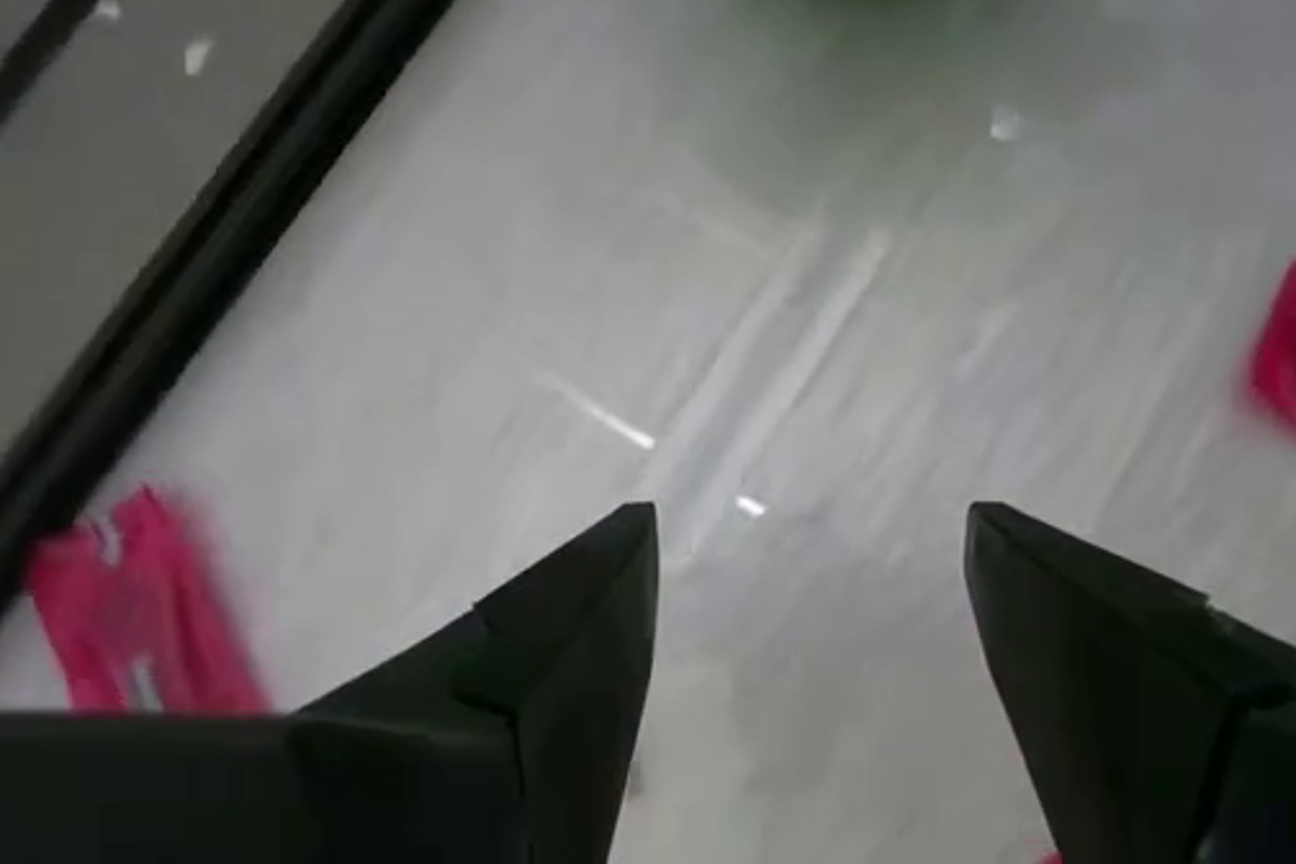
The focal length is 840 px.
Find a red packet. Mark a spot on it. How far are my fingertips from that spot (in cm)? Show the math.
Where the fingertips would meet: at (817, 555), depth: about 11.0 cm
Red packet: at (135, 623), depth: about 26.2 cm
Forward = object depth - fingertip depth = 26.2 - 11.0 = 15.2 cm
Right of the fingertips: about -20.2 cm
Down from the fingertips: about 4.9 cm
Total distance = sqrt(forward^2 + right^2 + down^2) = sqrt(15.2^2 + (-20.2)^2 + 4.9^2) = 25.8 cm
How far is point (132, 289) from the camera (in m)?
0.267
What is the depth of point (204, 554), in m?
0.270
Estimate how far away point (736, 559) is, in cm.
26.1
